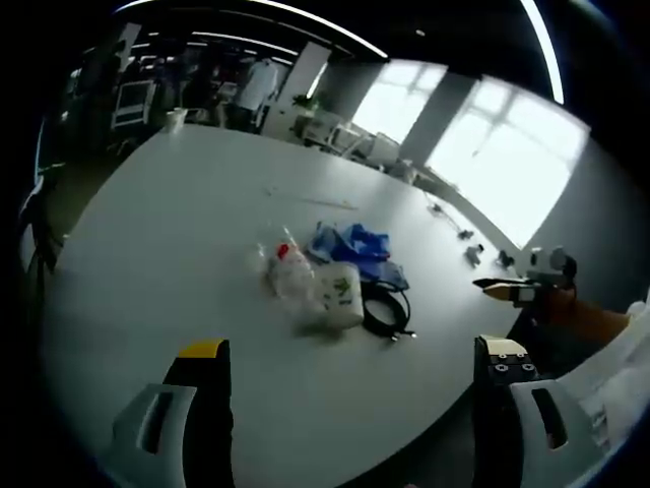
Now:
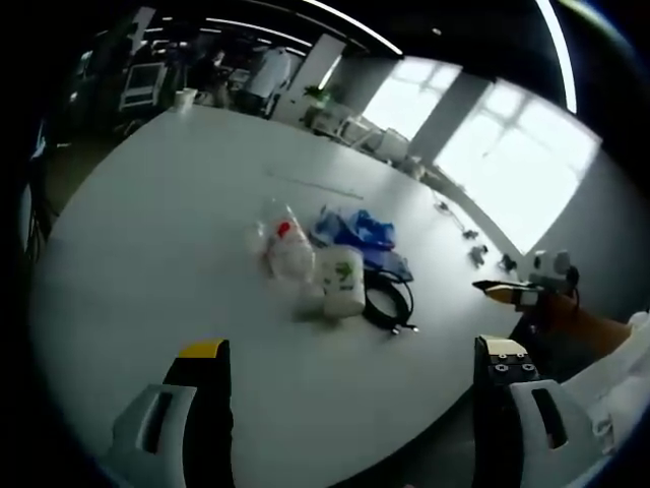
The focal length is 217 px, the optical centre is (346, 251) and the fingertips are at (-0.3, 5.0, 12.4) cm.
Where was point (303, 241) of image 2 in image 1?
[302, 260]
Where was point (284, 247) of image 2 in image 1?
[285, 267]
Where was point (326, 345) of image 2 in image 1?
[328, 356]
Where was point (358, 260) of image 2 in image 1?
[354, 275]
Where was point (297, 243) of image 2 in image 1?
[296, 263]
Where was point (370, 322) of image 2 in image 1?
[369, 331]
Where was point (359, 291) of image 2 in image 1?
[357, 304]
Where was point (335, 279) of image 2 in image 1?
[334, 294]
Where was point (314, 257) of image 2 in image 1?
[313, 275]
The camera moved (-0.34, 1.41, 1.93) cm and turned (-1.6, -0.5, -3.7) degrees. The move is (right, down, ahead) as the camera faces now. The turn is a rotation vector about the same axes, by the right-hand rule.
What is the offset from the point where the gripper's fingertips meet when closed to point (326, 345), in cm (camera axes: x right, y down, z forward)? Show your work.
Match in image 1: (328, 356)
Lens distortion: small
Without the rotation = (328, 356) rotated by (1.6, 0.5, 3.7) degrees = (324, 347)
Disparity in x = 324 − 326 = -2 px, too small to triangulate
Depth ≈ 24.6 cm
Right of the camera ≈ -2.5 cm
Down from the camera ≈ 11.5 cm
From the fingertips = (right, down, depth) − fingertips = (-2.5, 11.5, 24.6) − (-0.3, 5.0, 12.4) = (-2.2, 6.5, 12.2) cm
Between the fingers? no
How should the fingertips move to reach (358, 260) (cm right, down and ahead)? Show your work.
Match in image 1: (354, 275)
Lens distortion: small
Without the rotation = (354, 275) rotated by (1.6, 0.5, 3.7) degrees = (355, 269)
Disparity in y = 269 − 260 = 9 px, too small to triangulate
Depth ≈ 29.6 cm
Right of the camera = (x − centre x) × depth ÷ focal length = (358 − 346) × 29.6 ÷ 217 = 1.6 cm
Down from the camera = (y − centre y) × depth ÷ focal length = (260 − 251) × 29.6 ÷ 217 = 1.2 cm
From the fingertips = (right, down, depth) − fingertips = (1.6, 1.2, 29.6) − (-0.3, 5.0, 12.4) = (1.9, -3.8, 17.2) cm
Between the fingers? no
